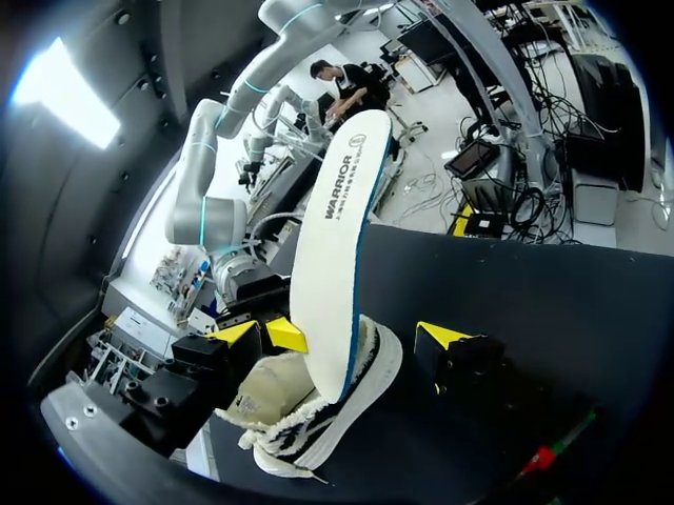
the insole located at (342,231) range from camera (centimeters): 14.3
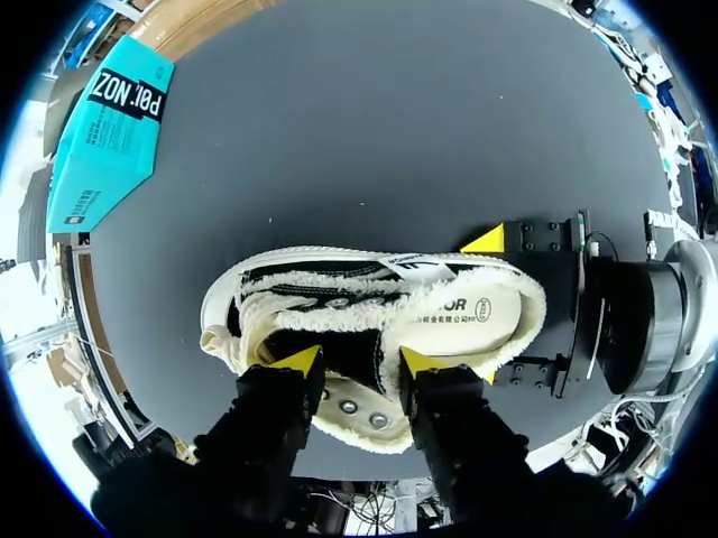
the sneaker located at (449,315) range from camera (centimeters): 15.3
